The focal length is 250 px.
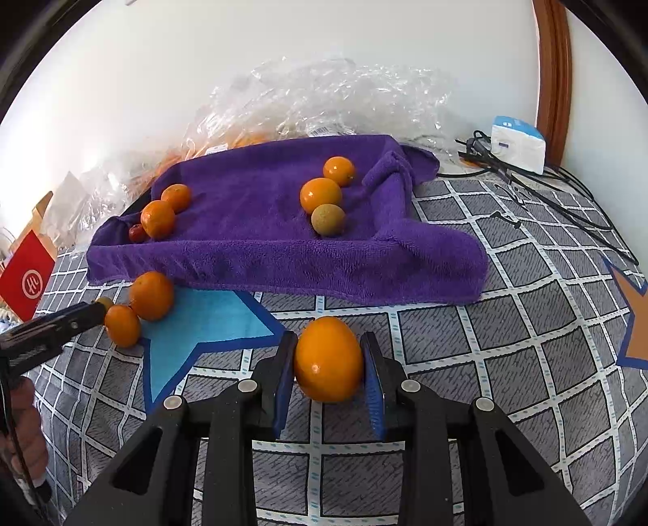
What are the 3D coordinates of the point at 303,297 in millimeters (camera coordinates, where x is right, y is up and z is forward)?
(-16, -14, 157)

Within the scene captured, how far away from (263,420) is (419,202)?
0.695 feet

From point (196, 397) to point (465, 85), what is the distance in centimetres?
56.6

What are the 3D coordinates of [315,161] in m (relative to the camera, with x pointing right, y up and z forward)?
(-0.016, 0.138, 0.279)

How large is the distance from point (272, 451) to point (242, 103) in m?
0.45

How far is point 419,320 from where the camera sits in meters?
0.13

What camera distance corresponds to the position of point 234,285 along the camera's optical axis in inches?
6.44

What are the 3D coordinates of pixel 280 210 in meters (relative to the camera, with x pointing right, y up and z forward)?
(-0.044, 0.060, 0.218)

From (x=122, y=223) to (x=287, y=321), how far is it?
263 millimetres

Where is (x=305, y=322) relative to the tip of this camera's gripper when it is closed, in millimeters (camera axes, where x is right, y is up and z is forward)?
(-15, 9, 15)

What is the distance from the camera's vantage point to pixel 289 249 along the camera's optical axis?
0.14 metres

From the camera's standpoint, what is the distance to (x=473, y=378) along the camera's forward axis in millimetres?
104

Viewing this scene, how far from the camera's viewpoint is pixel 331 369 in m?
0.09

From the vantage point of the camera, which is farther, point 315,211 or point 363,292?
point 315,211

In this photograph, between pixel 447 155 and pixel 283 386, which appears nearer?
pixel 283 386

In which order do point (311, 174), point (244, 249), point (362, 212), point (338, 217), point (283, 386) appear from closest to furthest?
point (283, 386) → point (244, 249) → point (338, 217) → point (362, 212) → point (311, 174)

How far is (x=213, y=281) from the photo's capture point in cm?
16.5

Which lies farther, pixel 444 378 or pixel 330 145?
pixel 330 145

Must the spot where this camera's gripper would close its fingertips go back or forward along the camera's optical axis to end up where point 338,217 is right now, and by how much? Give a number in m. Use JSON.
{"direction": "forward", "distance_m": 0.048}

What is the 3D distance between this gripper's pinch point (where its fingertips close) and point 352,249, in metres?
0.05

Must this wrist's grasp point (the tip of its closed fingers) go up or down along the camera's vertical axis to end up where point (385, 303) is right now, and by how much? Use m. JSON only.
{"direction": "up", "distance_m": 0.020}

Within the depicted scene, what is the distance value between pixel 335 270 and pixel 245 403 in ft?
0.29

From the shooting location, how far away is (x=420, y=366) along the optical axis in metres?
0.12

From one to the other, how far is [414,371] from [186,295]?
168mm

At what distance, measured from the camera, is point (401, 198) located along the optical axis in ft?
0.53

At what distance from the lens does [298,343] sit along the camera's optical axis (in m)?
0.10

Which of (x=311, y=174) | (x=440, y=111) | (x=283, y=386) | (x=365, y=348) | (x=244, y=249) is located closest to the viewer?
(x=283, y=386)
